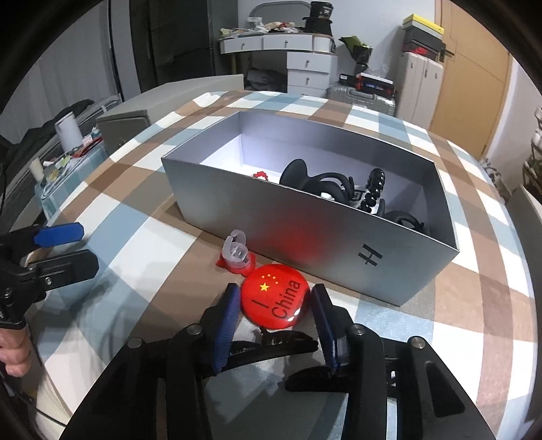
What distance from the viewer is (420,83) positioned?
88.2cm

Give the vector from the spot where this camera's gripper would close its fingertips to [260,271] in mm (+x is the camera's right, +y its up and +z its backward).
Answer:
(-11, 14, -1)

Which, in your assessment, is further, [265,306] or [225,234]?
[225,234]

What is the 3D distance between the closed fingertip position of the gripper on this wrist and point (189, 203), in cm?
8.8

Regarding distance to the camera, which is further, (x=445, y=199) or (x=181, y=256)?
(x=181, y=256)

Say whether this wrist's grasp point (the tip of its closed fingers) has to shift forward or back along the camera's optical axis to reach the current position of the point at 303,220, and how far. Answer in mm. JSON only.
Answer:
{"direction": "back", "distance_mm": 27}

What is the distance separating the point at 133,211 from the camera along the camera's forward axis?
0.584 feet

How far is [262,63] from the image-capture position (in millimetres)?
1562

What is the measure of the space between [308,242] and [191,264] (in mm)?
85

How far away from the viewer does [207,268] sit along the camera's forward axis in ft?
0.457

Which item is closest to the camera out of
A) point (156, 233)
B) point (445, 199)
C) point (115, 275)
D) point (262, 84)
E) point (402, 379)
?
point (402, 379)

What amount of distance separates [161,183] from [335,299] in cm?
21.2

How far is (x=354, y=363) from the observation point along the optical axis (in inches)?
2.46

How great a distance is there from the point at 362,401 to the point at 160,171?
27.8 centimetres

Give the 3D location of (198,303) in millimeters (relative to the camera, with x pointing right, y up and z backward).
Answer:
(-50, -44, -123)

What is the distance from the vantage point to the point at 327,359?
7.4 centimetres

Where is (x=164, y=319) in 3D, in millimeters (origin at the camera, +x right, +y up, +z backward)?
(-73, -54, -114)

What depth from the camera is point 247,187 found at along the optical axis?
0.336 ft

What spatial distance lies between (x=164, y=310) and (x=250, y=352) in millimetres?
66

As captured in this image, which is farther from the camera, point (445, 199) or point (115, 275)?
point (115, 275)

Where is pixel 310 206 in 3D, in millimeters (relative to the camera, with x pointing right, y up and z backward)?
(15, 13, -94)

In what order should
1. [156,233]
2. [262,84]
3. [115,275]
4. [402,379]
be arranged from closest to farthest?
[402,379]
[115,275]
[156,233]
[262,84]

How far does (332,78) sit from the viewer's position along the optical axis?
4.064 ft

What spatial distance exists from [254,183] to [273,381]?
0.343 feet

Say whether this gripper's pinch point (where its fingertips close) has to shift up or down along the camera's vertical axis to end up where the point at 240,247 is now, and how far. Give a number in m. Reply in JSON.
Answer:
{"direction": "up", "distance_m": 0.029}

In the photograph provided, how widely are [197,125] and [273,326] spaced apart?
1.157ft

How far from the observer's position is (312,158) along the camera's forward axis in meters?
0.177
